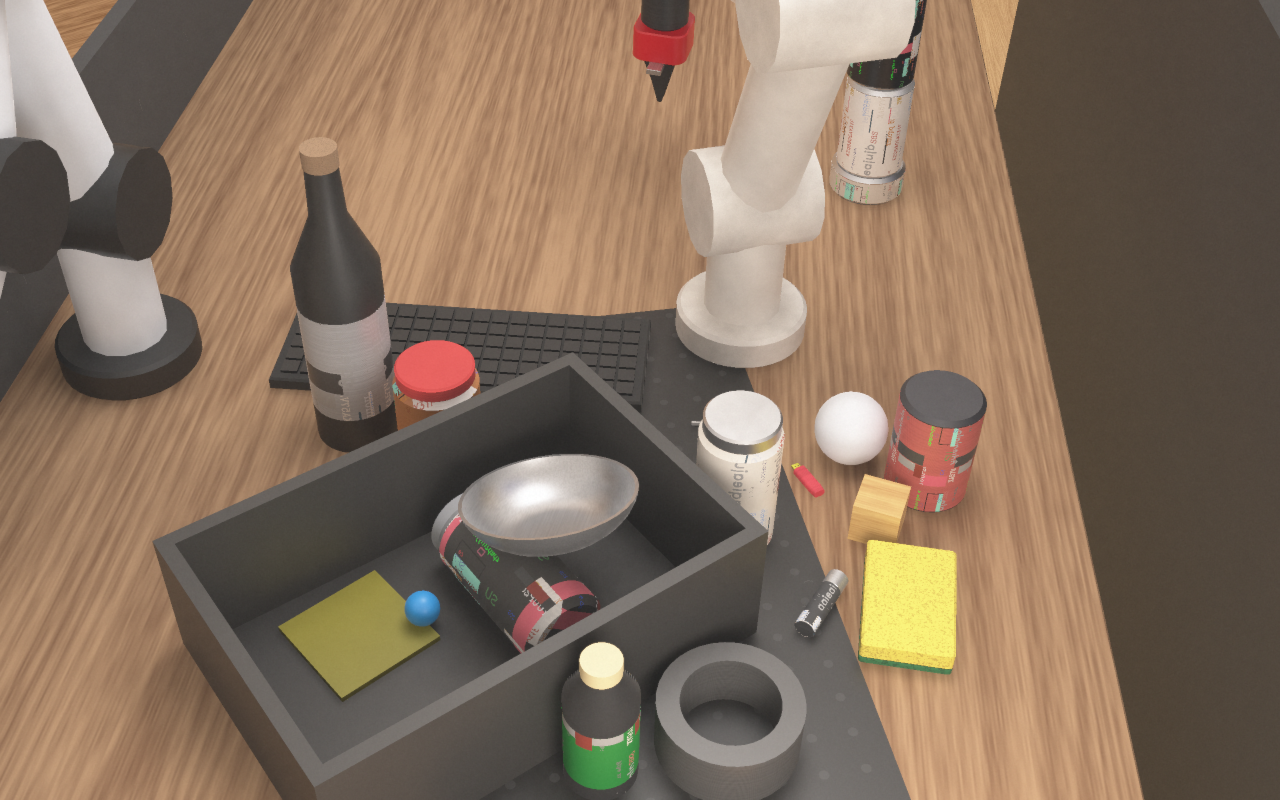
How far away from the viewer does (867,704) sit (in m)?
1.098

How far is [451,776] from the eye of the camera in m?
0.987

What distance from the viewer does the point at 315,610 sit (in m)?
1.145

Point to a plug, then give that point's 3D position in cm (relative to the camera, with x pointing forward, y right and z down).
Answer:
(808,480), at (127.0, 15.2, 7.2)

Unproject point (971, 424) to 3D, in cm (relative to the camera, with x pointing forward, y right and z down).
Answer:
(118.6, 27.9, 2.1)

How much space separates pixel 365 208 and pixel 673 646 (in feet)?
2.412

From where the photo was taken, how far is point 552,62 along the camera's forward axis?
185.5 centimetres

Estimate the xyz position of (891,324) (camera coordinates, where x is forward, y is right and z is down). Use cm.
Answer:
(145.5, 25.9, -7.8)

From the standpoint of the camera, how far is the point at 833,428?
125.9 cm

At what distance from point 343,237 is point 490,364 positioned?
0.248 meters

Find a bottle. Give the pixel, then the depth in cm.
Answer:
(341,311), 118.7 cm

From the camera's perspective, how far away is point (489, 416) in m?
1.183

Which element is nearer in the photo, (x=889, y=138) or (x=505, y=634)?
(x=505, y=634)

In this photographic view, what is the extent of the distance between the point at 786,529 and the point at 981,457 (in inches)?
8.33

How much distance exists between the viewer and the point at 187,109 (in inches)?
68.68

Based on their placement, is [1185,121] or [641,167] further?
[641,167]

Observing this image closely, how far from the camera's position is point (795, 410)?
4.438ft

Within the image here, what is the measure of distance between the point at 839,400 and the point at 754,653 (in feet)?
0.952

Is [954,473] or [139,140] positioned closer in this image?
[954,473]
